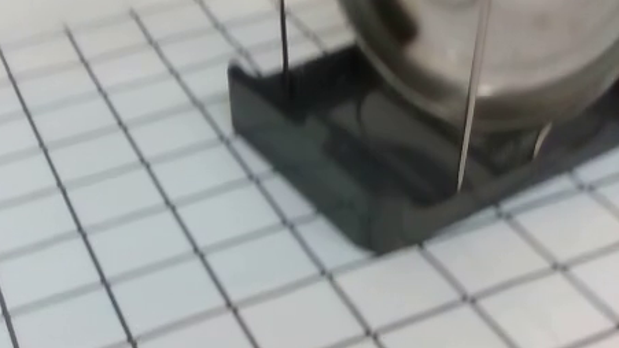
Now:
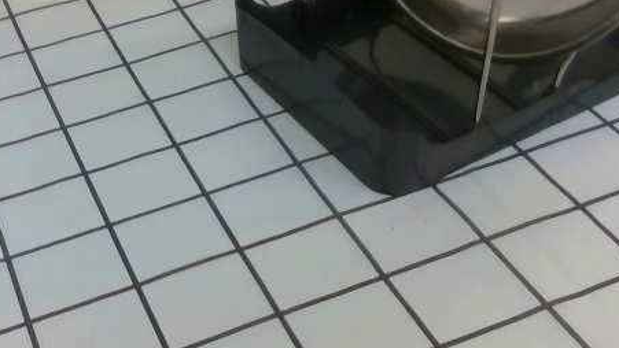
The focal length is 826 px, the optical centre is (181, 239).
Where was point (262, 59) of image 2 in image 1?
[254, 123]
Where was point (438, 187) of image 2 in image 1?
[423, 247]
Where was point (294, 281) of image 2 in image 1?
[285, 338]
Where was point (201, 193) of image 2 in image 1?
[195, 253]
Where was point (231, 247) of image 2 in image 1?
[223, 304]
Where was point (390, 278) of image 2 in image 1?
[378, 336]
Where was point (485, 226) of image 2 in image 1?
[468, 286]
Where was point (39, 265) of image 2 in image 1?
[37, 322]
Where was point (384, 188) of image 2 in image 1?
[372, 249]
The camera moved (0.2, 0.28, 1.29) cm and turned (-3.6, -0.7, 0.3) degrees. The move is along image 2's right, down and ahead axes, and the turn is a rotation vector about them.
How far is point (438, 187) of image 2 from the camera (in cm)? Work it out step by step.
Match in image 1: (423, 247)
Lens distortion: small
With the camera's turn undone = (423, 247) rotated by (3.6, 0.7, -0.3) degrees = (434, 194)
Parallax in y = 194 - 187 = 7 px, too small to triangulate
Estimated depth ≈ 38.0 cm
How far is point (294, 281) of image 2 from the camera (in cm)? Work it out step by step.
Match in image 1: (285, 338)
Lens distortion: small
With the camera's turn undone = (285, 338) rotated by (3.6, 0.7, -0.3) degrees = (295, 285)
Parallax in y = 285 - 281 = 4 px, too small to triangulate
Estimated depth ≈ 34.8 cm
